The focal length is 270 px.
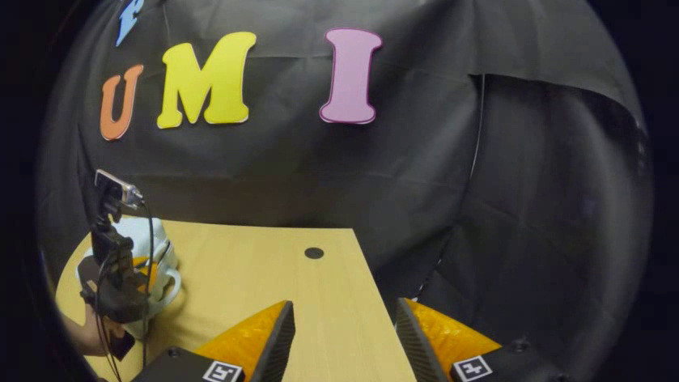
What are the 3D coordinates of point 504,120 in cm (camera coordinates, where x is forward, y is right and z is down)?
(72.8, 53.9, -28.0)

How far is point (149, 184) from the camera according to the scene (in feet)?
2.419

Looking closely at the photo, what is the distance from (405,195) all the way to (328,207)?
26.5 cm

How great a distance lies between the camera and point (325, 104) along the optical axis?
0.731 metres

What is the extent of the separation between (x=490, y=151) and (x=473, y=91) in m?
0.253

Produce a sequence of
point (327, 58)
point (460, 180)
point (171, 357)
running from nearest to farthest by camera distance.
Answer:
point (171, 357)
point (327, 58)
point (460, 180)

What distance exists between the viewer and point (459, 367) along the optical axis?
65 millimetres

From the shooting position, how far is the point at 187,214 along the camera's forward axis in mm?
818

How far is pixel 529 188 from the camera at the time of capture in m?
0.654

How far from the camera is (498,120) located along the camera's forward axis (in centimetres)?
75.1

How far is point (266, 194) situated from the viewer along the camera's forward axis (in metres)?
0.824

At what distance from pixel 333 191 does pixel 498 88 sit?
70.1 cm

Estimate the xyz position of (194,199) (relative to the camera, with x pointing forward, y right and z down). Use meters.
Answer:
(0.801, -0.486, 0.020)

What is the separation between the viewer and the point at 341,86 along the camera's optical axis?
717 mm

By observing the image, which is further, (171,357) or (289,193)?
(289,193)

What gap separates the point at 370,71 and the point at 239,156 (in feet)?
1.595

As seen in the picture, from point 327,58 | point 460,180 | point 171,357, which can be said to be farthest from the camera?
point 460,180

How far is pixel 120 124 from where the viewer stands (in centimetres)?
63.1

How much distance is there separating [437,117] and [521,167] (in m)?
0.330

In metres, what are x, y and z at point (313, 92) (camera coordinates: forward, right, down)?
(0.715, -0.072, -0.322)

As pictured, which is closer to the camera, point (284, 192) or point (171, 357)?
point (171, 357)

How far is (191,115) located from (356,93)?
0.507m
